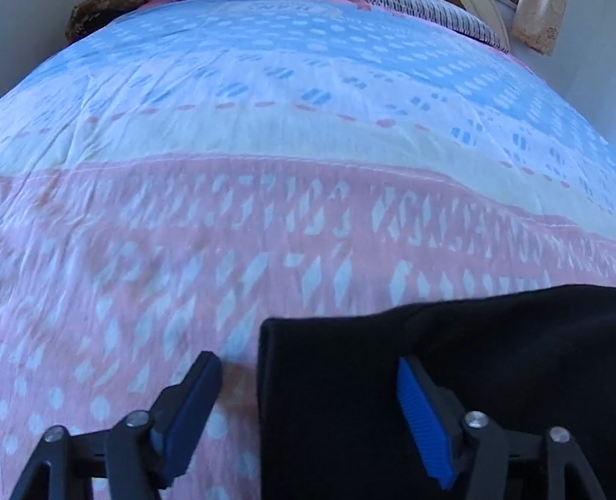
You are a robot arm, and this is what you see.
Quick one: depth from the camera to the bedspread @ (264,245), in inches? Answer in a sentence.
From where the picture was taken, the bedspread @ (264,245) is about 5.9 inches away.
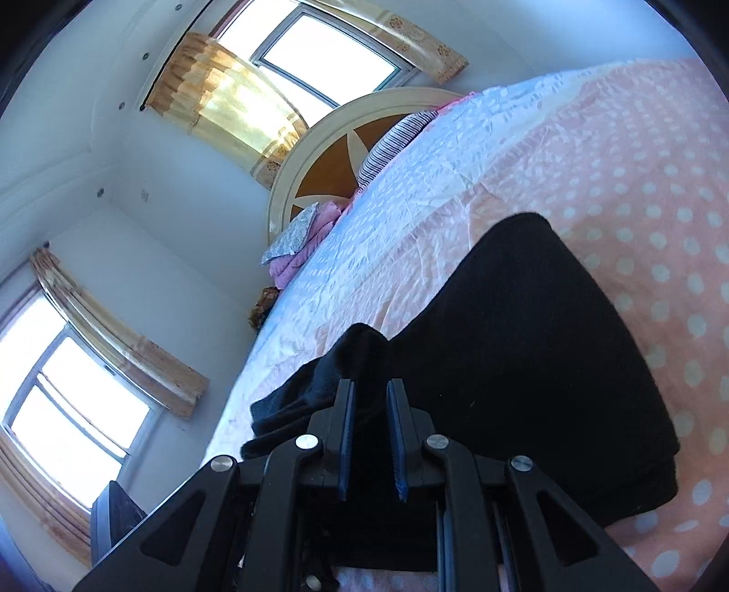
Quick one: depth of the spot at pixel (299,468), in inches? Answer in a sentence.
From where the picture was taken, the spot at pixel (299,468) is about 2.6 inches away.
